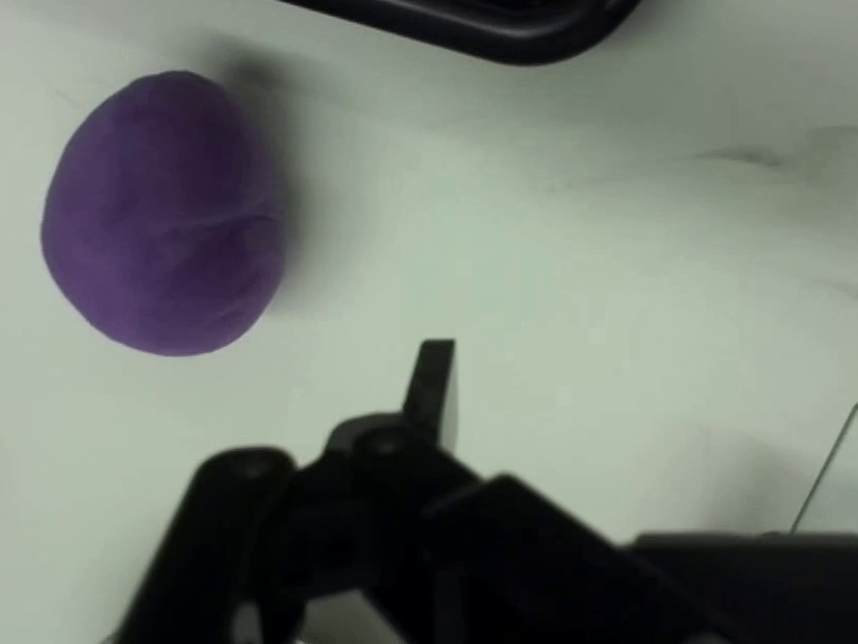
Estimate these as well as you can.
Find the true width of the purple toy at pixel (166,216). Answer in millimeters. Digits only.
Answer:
70
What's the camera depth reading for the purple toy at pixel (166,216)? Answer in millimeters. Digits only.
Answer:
207
